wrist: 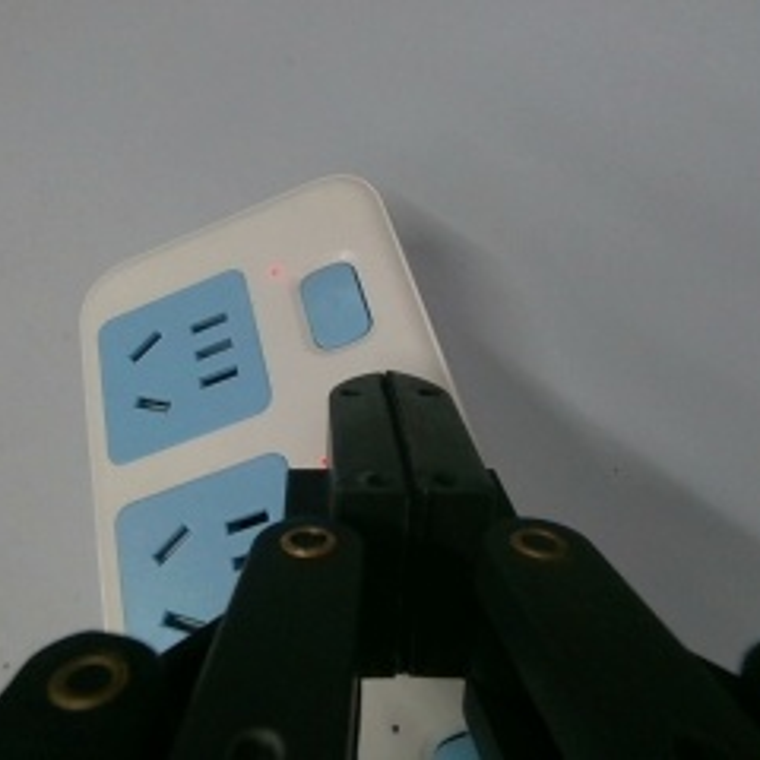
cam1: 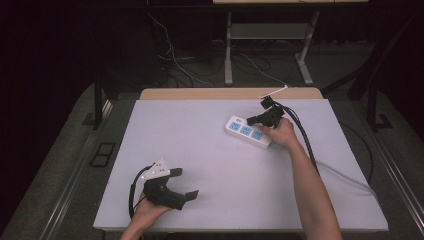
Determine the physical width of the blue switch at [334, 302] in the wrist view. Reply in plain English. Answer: 12 millimeters, roughly.
